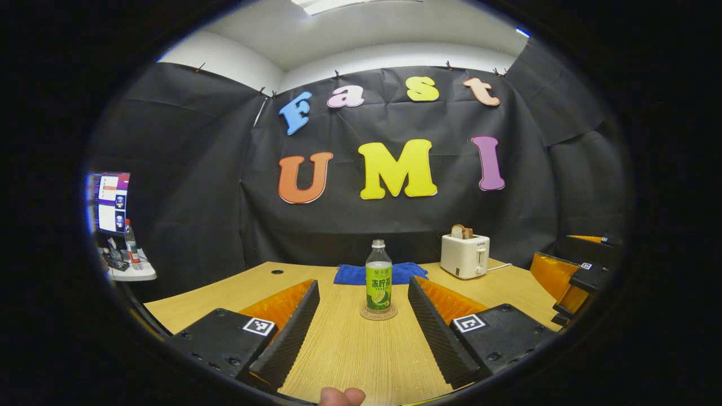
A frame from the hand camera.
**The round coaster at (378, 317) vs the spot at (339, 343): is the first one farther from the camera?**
yep

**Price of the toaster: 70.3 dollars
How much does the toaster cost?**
70.3 dollars

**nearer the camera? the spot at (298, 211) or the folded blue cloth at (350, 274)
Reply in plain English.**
The nearer one is the folded blue cloth at (350, 274).

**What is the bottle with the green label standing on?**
It is standing on a round coaster.

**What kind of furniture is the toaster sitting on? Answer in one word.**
Table

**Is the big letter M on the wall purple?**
No, it's yellow.

